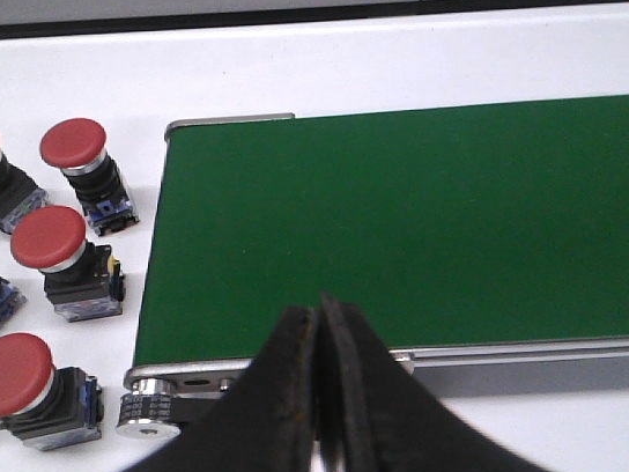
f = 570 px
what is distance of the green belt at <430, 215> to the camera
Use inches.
11.7 inches
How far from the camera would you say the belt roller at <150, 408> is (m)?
0.250 meters
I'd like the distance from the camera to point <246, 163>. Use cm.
32.3 centimeters
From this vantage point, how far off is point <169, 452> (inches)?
2.6 inches
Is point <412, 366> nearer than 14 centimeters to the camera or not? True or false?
False
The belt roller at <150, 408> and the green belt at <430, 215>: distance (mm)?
163 millimeters
